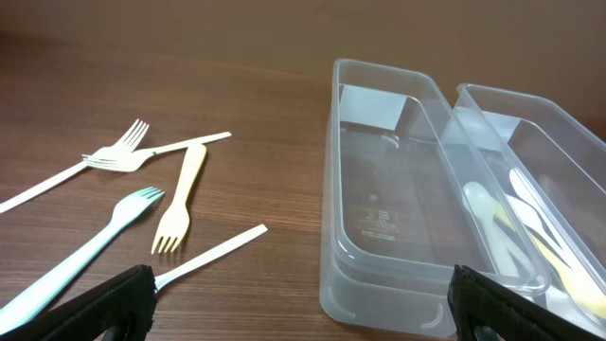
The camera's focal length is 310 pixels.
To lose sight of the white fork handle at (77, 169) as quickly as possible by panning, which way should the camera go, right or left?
right

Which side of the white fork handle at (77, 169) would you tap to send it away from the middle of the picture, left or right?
right

